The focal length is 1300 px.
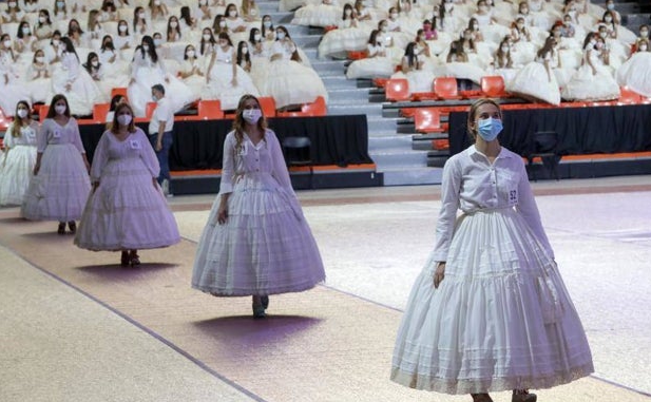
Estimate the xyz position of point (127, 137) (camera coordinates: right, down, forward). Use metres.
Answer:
(-2.04, -0.65, 13.39)

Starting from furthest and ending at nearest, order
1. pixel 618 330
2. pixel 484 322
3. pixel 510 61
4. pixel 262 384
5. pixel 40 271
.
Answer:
pixel 510 61
pixel 40 271
pixel 618 330
pixel 262 384
pixel 484 322

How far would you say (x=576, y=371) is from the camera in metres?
6.17

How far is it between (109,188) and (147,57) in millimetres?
11381

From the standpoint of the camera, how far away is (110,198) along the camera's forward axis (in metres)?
13.4

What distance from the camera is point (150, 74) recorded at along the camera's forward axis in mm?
24676

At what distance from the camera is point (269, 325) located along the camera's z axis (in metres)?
9.64

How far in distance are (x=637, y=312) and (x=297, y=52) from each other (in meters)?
17.0

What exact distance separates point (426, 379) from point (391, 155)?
18.7 meters

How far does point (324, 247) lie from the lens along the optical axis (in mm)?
14555

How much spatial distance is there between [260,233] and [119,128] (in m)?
4.10

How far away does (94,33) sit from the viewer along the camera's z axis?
90.1ft

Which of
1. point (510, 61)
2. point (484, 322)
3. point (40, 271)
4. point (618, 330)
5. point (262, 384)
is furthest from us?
point (510, 61)

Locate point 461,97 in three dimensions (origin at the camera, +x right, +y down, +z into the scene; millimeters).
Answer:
(2765, -2100, 26481)

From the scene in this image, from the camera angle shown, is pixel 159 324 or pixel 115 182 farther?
pixel 115 182

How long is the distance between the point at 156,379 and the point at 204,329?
1.87 m

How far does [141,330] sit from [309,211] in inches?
379

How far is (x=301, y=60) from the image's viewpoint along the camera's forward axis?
26.1 m

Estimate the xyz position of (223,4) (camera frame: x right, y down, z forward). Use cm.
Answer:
(-230, -441, 2932)

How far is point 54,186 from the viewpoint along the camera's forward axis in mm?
17176

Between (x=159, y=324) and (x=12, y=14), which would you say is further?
(x=12, y=14)

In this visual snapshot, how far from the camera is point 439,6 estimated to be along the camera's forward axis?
2937cm

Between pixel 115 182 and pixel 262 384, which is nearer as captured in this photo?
pixel 262 384
